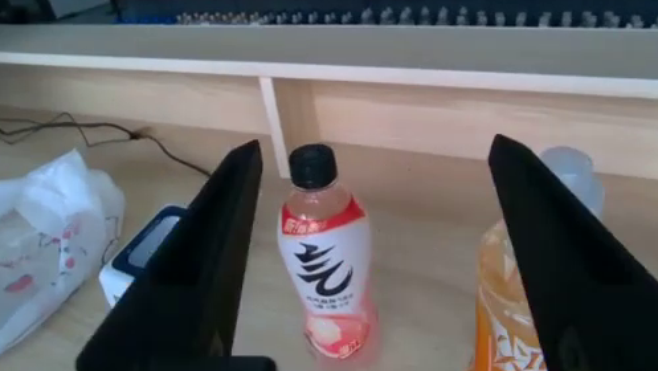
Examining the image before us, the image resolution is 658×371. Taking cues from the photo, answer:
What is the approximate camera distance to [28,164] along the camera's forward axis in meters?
0.72

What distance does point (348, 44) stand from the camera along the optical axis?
52.3 centimetres

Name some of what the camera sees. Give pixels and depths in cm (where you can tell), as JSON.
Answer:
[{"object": "black cap", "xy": [313, 167], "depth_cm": 26.0}, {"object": "white barcode scanner", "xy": [142, 257]}, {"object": "clear cap", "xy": [569, 162]}]

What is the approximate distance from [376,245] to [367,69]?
0.19m

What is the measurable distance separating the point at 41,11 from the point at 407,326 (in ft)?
12.73

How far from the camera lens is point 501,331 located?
246 mm

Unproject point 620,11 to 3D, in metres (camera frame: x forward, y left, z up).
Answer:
(1.596, -1.120, 0.669)

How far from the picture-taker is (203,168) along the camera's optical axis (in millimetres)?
640

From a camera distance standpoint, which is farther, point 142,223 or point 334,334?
point 142,223

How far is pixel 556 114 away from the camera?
1.553 feet

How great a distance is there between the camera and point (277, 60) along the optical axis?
501 mm

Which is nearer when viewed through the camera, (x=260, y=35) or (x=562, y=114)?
(x=562, y=114)

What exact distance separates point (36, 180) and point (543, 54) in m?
0.61

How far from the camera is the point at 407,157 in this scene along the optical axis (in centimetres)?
57.5

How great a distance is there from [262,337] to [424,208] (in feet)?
0.74

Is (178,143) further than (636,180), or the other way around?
(178,143)

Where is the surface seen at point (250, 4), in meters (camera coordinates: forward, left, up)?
(2.238, 0.403, 0.937)

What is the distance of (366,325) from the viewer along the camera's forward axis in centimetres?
32.7
